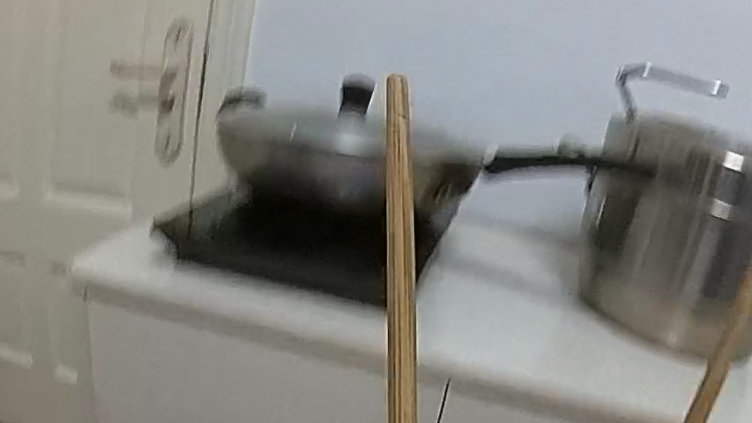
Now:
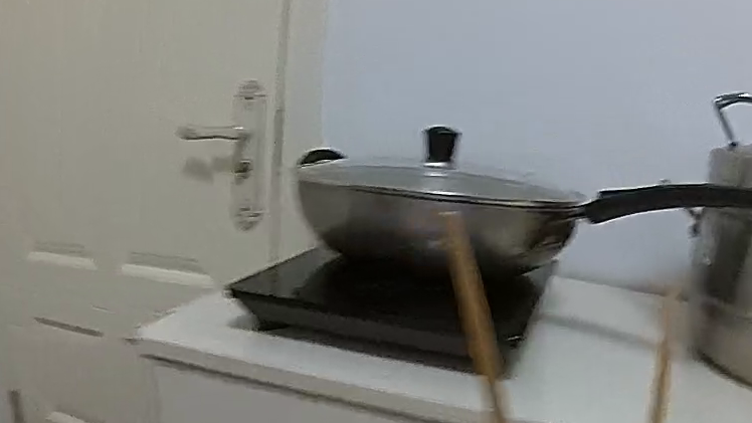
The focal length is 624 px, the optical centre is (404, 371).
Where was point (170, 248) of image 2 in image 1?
[94, 179]
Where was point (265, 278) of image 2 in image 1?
[183, 220]
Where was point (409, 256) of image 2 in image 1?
[318, 201]
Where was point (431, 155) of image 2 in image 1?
[346, 109]
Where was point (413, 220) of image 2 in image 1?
[324, 168]
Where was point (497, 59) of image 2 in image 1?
[419, 14]
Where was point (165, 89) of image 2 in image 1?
[98, 25]
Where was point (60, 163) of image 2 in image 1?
out of view
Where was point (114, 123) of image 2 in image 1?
[46, 55]
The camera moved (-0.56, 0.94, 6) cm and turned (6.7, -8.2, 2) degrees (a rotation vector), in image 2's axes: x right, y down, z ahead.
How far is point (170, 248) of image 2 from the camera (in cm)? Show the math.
Same point in image 1: (94, 179)
Lens distortion: too large to triangulate
Estimated depth: about 109.9 cm
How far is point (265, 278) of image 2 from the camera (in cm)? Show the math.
Same point in image 1: (183, 220)
Lens distortion: too large to triangulate
Estimated depth: about 58.9 cm
